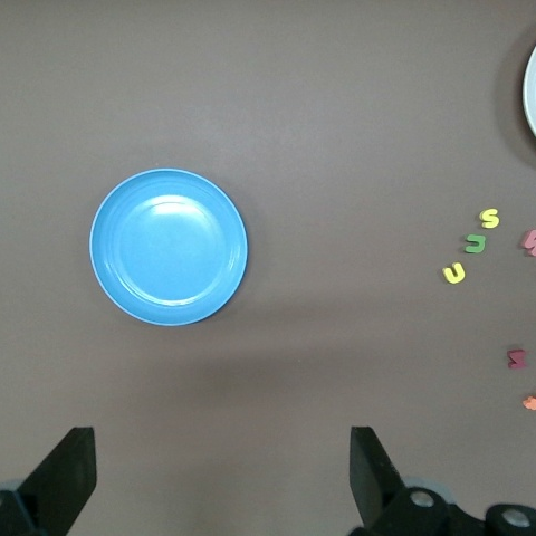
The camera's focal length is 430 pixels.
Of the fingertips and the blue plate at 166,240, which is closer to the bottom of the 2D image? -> the fingertips
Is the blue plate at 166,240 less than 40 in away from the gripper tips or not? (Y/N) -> Y
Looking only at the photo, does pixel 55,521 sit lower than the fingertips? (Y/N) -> Y
